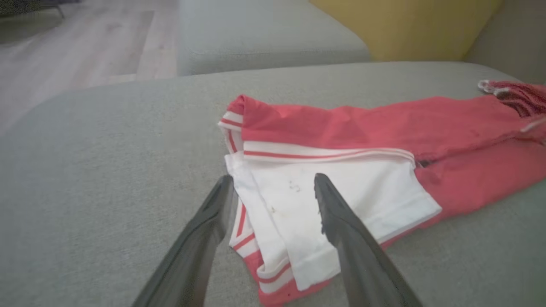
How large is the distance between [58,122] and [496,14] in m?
1.06

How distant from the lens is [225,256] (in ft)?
0.51

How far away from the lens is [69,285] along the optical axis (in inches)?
5.38

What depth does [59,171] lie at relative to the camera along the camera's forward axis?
0.20 metres

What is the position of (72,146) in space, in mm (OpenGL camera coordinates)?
(-221, 18, -221)

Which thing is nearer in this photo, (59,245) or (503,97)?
(59,245)

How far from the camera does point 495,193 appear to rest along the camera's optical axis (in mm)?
199

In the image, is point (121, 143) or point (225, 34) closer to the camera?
point (121, 143)

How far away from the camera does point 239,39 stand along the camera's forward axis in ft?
1.70

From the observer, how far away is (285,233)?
148mm

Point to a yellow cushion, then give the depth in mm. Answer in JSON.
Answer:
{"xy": [405, 25], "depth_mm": 552}

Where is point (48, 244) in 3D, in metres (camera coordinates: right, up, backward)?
(-0.176, -0.065, -0.153)

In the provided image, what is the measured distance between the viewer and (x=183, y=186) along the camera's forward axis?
0.628ft

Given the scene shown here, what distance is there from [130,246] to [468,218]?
300 millimetres

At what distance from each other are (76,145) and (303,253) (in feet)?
0.87

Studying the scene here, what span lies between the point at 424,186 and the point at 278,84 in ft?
0.79

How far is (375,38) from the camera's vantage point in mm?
641

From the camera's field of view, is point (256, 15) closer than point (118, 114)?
No
